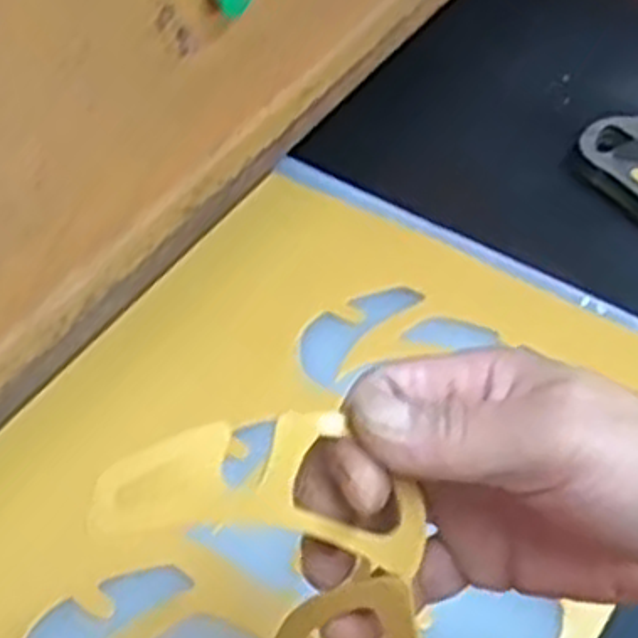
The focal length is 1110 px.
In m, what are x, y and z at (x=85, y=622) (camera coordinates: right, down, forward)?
(-0.126, 0.163, 0.589)

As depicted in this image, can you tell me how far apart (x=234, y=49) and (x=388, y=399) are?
1.422 feet

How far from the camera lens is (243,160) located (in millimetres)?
777

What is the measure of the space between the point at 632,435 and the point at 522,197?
1.921ft

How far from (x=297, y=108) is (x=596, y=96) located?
313 millimetres

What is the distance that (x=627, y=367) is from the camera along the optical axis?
74.6cm

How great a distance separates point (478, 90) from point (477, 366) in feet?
2.026

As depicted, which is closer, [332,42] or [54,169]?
[54,169]

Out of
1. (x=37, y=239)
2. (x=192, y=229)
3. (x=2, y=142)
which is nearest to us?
(x=2, y=142)

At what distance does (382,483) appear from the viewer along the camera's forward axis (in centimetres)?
34.1

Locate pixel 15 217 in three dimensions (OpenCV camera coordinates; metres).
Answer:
(-0.170, -0.057, 0.609)

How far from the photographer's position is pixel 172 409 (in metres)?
0.782

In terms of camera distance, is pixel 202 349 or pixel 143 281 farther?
pixel 202 349

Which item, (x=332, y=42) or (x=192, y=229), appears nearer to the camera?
(x=192, y=229)

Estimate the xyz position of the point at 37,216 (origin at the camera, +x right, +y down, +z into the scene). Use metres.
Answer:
(-0.162, -0.059, 0.629)

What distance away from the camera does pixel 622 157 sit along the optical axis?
881mm

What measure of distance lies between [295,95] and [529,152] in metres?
0.218

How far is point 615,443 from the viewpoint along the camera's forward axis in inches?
13.17

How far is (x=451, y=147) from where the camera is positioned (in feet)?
3.016

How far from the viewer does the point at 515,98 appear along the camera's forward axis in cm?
94.6

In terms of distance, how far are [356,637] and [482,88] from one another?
65.1cm

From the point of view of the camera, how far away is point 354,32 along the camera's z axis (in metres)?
0.848

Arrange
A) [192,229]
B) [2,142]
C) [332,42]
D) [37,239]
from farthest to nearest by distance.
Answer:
[332,42] > [192,229] > [37,239] > [2,142]
